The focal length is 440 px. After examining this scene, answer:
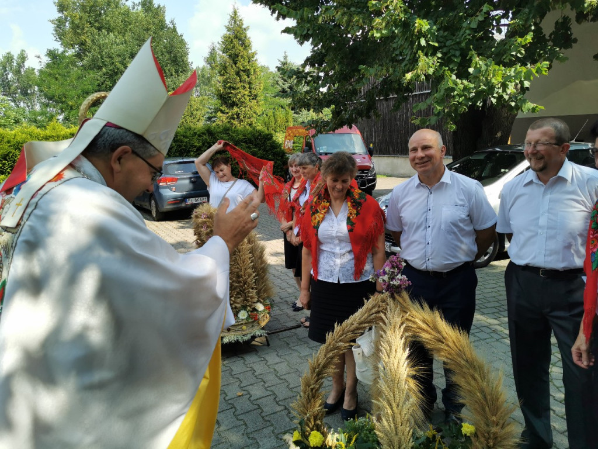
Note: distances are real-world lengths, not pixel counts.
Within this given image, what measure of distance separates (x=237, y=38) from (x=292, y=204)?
1366 inches

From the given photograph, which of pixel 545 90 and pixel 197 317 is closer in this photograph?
pixel 197 317

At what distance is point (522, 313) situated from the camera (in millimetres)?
2660

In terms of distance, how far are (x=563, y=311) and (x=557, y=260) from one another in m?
0.29

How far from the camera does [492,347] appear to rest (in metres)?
4.42

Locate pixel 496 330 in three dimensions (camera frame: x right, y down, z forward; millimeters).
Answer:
(2185, 1165, 4859)

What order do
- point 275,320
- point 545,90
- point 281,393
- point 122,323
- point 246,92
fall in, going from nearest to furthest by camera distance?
point 122,323, point 281,393, point 275,320, point 545,90, point 246,92

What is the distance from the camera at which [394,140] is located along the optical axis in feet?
70.6

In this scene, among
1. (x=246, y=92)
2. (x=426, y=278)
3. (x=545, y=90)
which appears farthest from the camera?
(x=246, y=92)

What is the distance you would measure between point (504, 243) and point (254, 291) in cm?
463

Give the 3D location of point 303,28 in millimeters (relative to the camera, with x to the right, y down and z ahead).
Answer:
(73, -3287, 7375)

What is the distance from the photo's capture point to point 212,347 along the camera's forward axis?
1.52 m

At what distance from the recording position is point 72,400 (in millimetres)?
1278

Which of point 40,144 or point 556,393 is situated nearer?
point 40,144

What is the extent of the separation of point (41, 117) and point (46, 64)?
3.44m

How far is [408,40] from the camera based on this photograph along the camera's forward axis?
6129 mm

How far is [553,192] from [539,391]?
124 cm

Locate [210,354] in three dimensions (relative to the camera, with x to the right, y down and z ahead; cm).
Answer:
(-30, 45, 151)

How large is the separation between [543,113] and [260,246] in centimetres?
1088

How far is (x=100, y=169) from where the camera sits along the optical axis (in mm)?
1517

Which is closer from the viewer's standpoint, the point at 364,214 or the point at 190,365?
the point at 190,365

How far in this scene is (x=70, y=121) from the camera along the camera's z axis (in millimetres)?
25359

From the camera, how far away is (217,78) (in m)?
36.7
